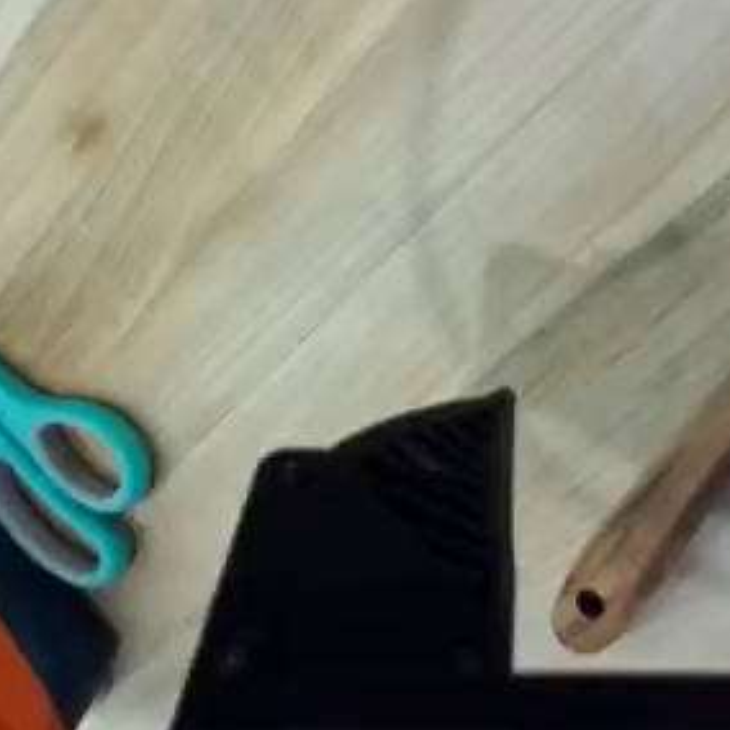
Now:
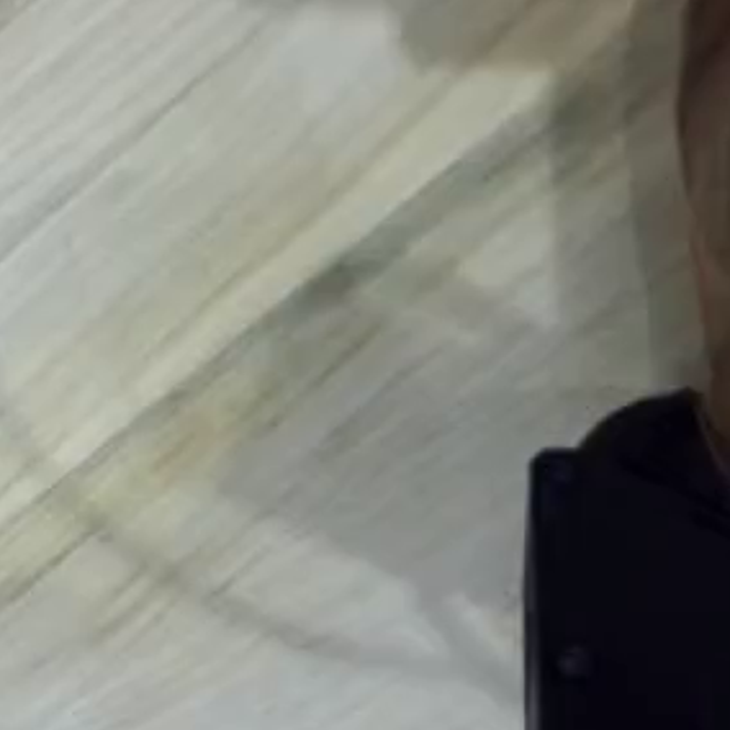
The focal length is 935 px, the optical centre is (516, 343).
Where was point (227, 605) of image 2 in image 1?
[574, 505]
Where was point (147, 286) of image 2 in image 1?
[523, 245]
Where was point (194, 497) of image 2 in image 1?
[552, 414]
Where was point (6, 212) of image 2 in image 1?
[427, 190]
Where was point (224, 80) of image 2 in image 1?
[586, 81]
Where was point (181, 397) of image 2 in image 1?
[545, 333]
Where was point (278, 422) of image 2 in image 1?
[619, 356]
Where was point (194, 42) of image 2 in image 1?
[564, 52]
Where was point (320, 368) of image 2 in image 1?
[653, 312]
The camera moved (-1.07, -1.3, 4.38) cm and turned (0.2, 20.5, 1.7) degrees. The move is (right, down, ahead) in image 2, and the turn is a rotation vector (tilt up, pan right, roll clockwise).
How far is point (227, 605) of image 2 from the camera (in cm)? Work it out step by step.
Match in image 1: (574, 505)
Lens distortion: small
With the camera's turn undone = (574, 505) rotated by (-0.2, -20.5, -1.7) degrees = (236, 519)
Disparity in y = 519 - 605 = -86 px
Pixels from centre = 519 - 343 = 176 px
Depth = (focal length * move down - pixels from centre * move ahead) / disparity = (935 * (-1.3) - 176 * 4.38) / (-86) = (-1215.5 - 770.88) / (-86) = -1986.38 / (-86) = 23.1 cm
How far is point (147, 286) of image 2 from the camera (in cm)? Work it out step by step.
Match in image 1: (523, 245)
Lens distortion: small
With the camera's turn undone = (523, 245) rotated by (-0.2, -20.5, -1.7) degrees = (171, 247)
Disparity in y = 247 - 286 = -39 px
Pixels from centre = 247 - 343 = -96 px
Depth = (focal length * move down - pixels from centre * move ahead) / disparity = (935 * (-1.3) - (-96) * 4.38) / (-39) = (-1215.5 - (-420.48)) / (-39) = -795.02 / (-39) = 20.4 cm
